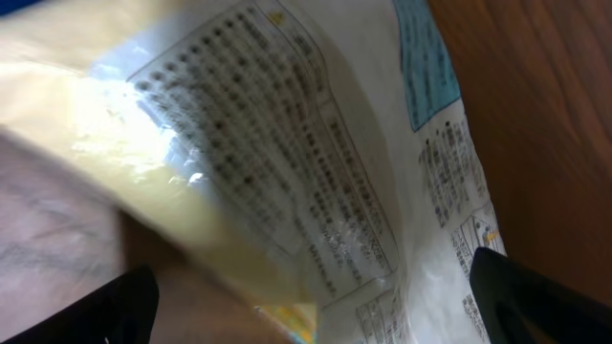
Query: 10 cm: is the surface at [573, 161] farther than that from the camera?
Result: yes
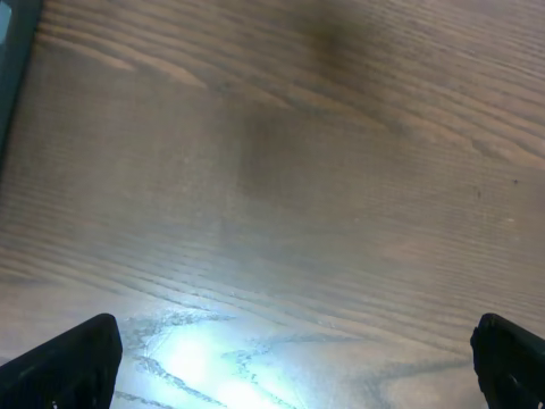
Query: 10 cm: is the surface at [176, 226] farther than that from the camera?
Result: yes
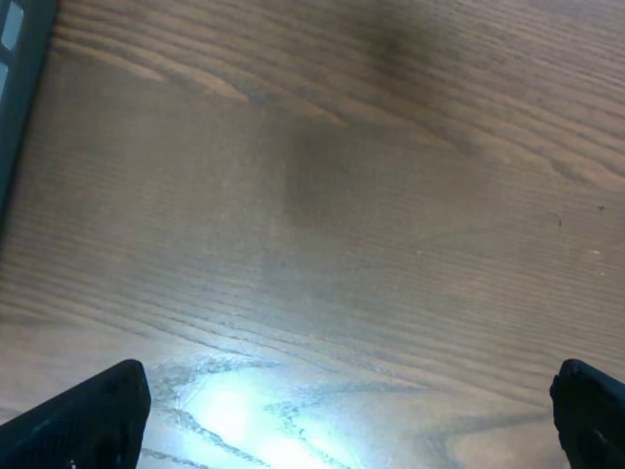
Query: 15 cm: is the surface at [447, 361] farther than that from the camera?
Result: yes
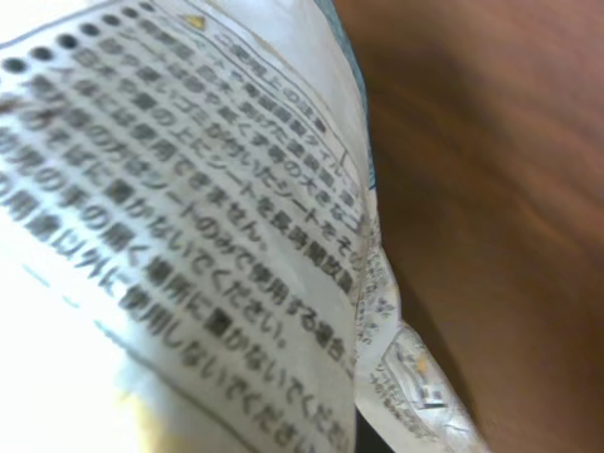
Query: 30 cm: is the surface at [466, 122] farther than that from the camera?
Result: no
